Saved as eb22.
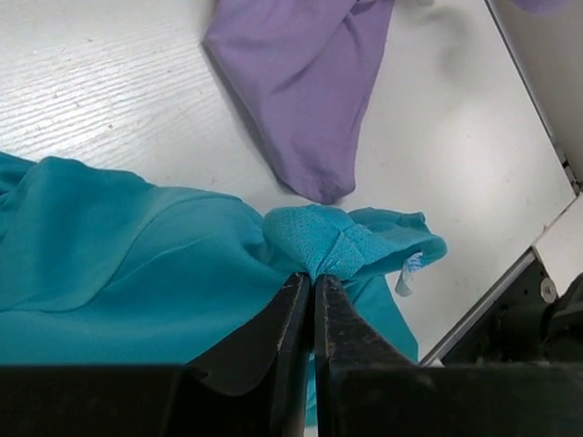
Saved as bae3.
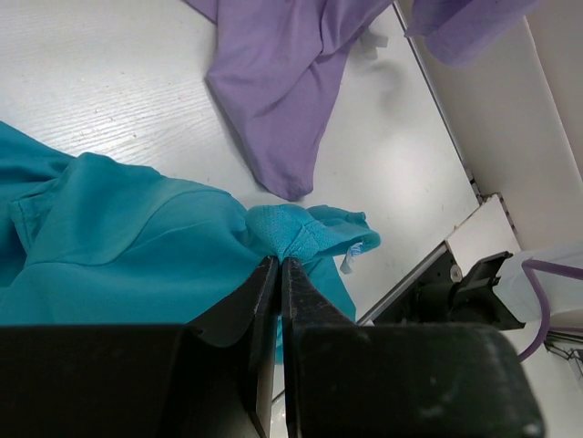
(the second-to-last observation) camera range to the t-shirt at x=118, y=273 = 29.5 centimeters
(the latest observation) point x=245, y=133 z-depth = 38.5 centimeters
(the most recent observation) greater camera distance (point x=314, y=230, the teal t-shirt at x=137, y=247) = The teal t-shirt at x=137, y=247
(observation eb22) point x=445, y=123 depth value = 52.0 centimeters
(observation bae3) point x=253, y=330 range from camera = 7.6 centimeters
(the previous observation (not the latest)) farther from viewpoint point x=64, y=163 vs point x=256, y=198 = Point x=256, y=198
